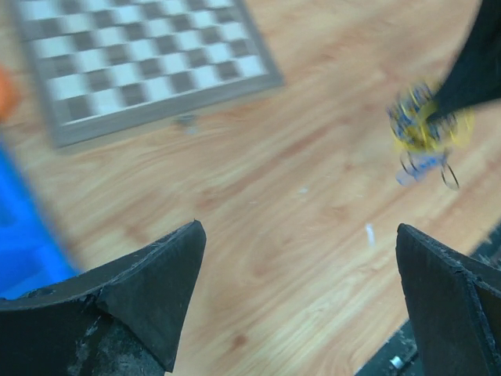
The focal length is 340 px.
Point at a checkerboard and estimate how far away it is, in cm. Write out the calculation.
Pixel: (130, 54)
Endpoints: (33, 63), (273, 63)
Size in the image = 273 - 33 = 240 px
Real size: about 29.0 cm
Depth = focal length * real size / size in the image = 340 * 29.0 / 240 = 41.1 cm
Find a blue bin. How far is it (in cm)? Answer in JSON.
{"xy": [15, 260], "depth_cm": 30.0}
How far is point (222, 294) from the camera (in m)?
0.386
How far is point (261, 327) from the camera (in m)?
0.386
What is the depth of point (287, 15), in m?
0.540
